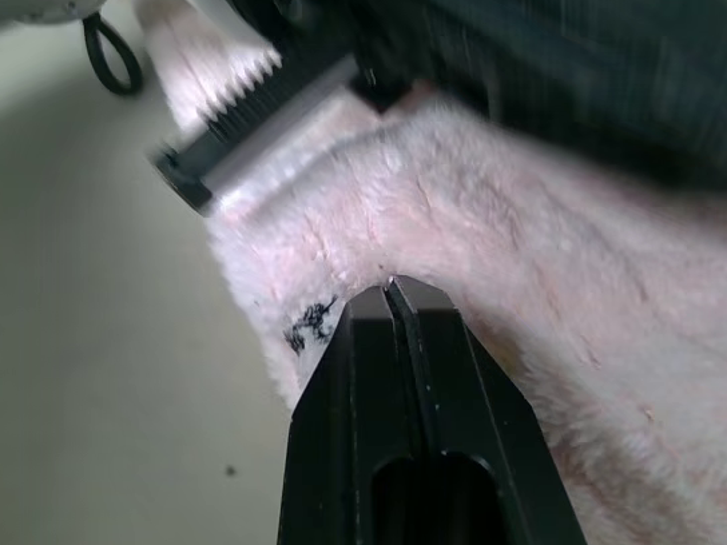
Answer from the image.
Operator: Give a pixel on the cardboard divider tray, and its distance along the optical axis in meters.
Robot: not found
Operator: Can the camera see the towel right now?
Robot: yes
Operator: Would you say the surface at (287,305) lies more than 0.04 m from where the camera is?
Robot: yes
